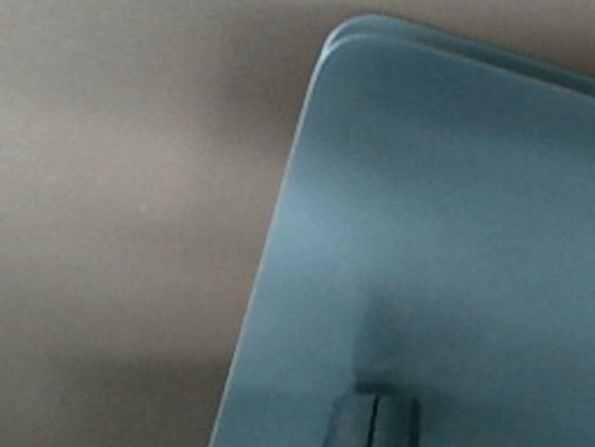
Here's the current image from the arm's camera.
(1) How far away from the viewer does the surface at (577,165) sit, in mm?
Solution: 158 millimetres
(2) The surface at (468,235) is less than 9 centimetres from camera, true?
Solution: Nope
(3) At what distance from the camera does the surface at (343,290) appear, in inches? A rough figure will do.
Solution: 7 inches
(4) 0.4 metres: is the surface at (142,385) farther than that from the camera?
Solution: Nope
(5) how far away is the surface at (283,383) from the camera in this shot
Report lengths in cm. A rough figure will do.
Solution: 18 centimetres
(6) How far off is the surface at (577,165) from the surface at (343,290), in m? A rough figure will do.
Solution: 0.05 metres
